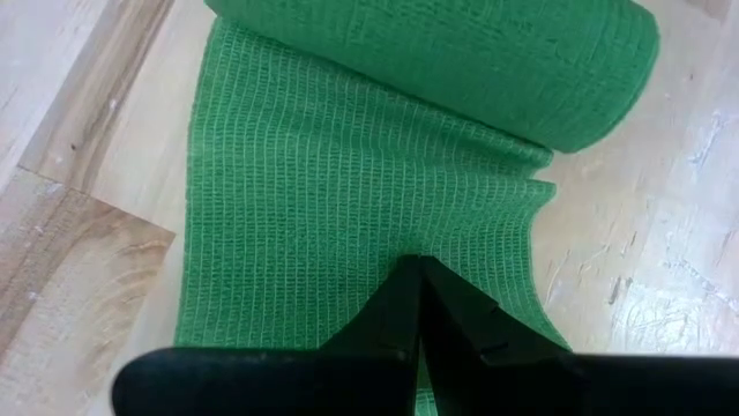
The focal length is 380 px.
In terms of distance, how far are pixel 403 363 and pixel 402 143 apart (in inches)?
3.15

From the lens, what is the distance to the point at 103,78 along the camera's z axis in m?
0.102

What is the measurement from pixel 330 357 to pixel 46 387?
0.109 meters

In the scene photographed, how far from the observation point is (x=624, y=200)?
12.4 cm

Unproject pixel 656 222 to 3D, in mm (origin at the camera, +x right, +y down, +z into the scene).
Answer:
(96, 3, 125)

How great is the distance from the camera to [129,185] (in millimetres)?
102

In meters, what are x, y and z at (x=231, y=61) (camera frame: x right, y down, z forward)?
(-0.038, -0.041, 0.100)

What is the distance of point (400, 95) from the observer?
10.5cm

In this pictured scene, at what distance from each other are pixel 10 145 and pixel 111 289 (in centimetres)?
4.5

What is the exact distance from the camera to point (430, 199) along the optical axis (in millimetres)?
106

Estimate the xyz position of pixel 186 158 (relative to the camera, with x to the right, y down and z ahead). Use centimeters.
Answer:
(-5.2, -1.5, 10.4)

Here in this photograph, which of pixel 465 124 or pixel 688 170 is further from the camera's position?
pixel 688 170

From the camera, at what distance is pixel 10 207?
0.097 metres

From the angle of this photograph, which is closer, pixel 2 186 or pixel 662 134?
pixel 2 186

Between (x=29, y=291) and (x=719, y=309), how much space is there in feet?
0.694

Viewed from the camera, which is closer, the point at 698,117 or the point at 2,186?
the point at 2,186

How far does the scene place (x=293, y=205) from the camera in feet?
0.338

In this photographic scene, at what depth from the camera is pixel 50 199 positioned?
0.099 meters

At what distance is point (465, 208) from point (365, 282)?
36 mm

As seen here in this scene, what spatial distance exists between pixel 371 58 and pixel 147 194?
71 millimetres

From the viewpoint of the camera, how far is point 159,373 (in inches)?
1.40
